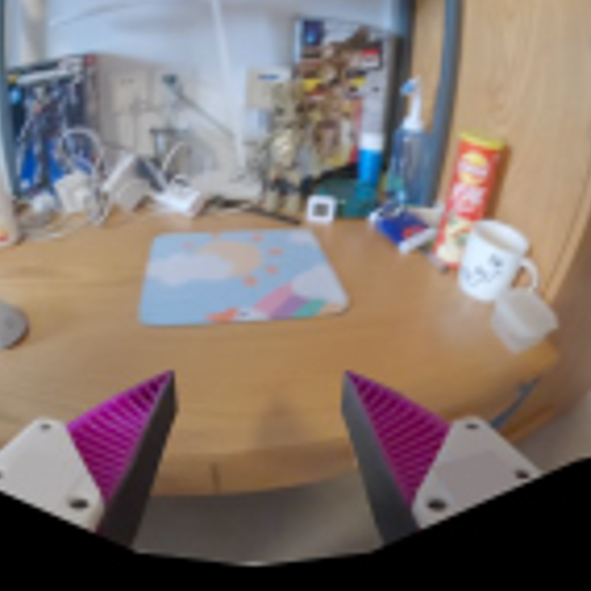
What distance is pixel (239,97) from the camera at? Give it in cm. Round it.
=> 63
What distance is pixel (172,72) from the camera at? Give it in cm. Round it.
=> 57
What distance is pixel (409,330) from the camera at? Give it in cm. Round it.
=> 40
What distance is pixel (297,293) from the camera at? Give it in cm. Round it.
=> 44
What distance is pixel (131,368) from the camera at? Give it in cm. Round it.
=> 32
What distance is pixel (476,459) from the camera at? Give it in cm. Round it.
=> 9
